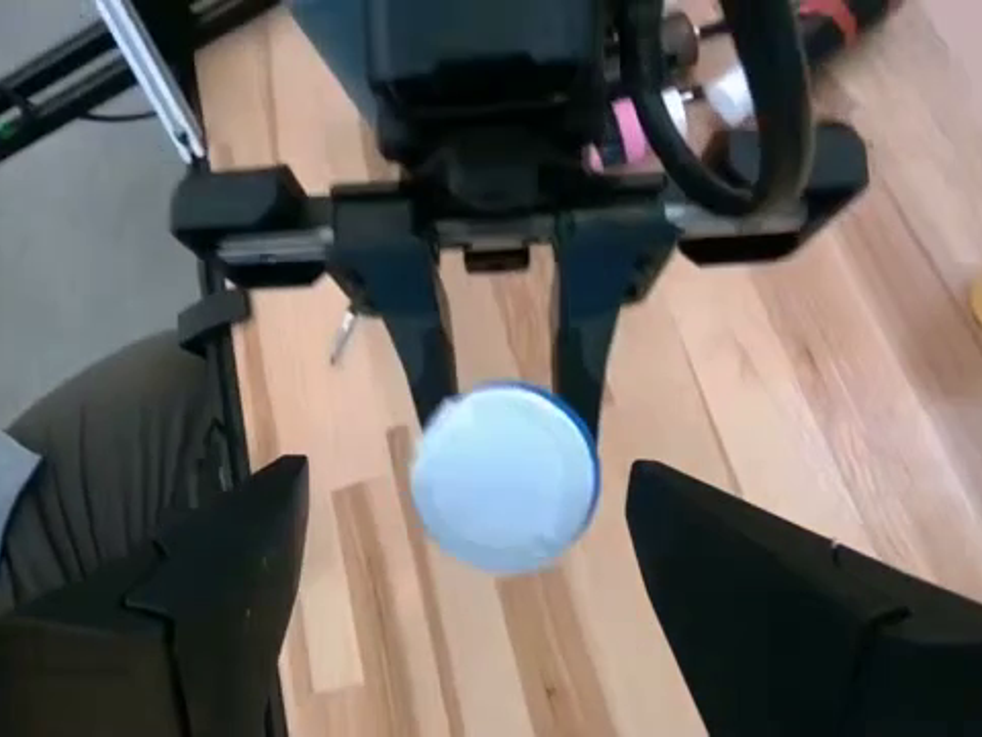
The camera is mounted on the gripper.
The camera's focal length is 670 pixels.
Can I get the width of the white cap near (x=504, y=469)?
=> 3 centimeters.
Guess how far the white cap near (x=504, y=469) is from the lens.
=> 10 centimeters.
